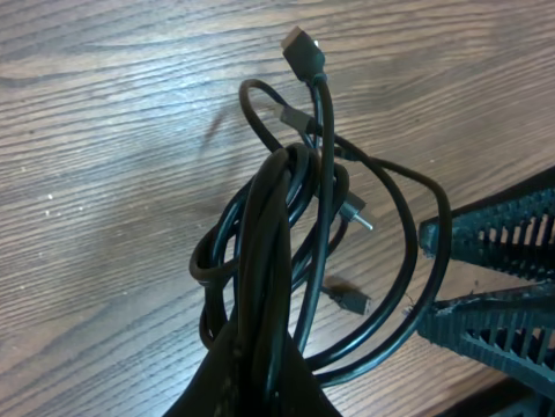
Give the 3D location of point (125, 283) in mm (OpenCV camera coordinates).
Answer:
(-106, 52, 256)

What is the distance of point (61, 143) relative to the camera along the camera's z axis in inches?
9.22

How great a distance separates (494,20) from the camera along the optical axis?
1.046ft

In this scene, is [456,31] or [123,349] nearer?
[123,349]

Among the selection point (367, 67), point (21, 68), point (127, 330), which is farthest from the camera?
point (367, 67)

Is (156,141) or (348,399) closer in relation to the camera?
(156,141)

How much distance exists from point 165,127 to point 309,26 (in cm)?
12.8

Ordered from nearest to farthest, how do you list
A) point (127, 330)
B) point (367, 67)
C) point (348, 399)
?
point (127, 330), point (367, 67), point (348, 399)

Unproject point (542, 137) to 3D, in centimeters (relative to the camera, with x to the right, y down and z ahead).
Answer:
(24.0, -6.4, 34.8)

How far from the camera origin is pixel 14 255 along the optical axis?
0.765 ft

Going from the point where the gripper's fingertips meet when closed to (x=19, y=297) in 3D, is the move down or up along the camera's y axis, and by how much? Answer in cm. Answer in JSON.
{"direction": "down", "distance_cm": 2.4}

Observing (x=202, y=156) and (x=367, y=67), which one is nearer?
(x=202, y=156)

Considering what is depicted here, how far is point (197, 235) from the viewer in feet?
0.87

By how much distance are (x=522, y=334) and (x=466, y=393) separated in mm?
274

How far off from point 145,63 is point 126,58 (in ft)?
0.04

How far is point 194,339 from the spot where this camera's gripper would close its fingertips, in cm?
19.8

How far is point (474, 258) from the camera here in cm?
17.9

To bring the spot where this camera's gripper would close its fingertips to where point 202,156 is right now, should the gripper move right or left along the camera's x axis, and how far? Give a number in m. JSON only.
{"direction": "left", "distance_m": 0.047}

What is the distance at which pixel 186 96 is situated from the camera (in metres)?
0.25

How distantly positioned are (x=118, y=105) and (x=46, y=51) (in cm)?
5.2

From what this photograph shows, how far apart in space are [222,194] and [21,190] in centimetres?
12.9

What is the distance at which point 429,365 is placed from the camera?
1.118 feet

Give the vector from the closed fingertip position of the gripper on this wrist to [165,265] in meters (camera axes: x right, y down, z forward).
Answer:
(-0.074, 0.007, 0.167)

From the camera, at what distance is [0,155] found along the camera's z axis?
0.23 m

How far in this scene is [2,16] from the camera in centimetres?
21.8

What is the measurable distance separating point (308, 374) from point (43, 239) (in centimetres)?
23.2

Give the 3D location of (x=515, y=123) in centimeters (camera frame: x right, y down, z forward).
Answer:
(20.9, -7.5, 33.7)
